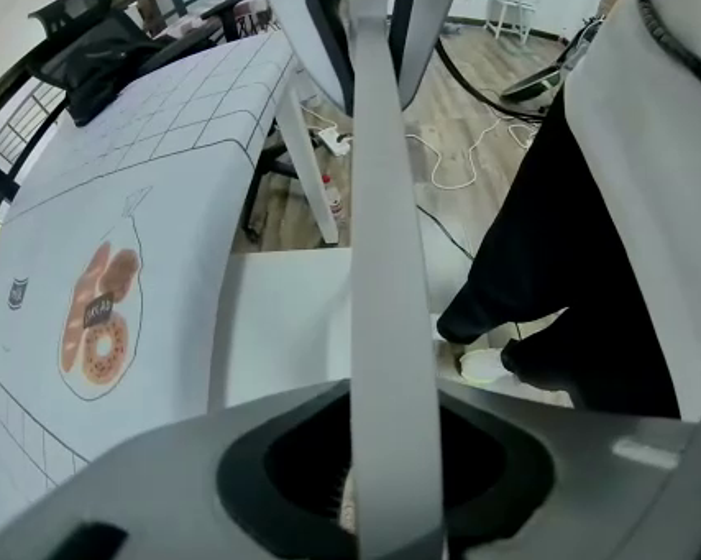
- the rail at pixel (x=388, y=304) depth from viewpoint: 7.2 cm.
- the rail at pixel (x=388, y=304) to the spot at (x=232, y=169) straight line: 21.8 cm.
- which farther the spot at (x=171, y=105) vs the spot at (x=232, y=169): The spot at (x=171, y=105).
- measured depth of the spot at (x=435, y=179): 109.2 cm.
- depth at the spot at (x=196, y=345): 16.2 cm.
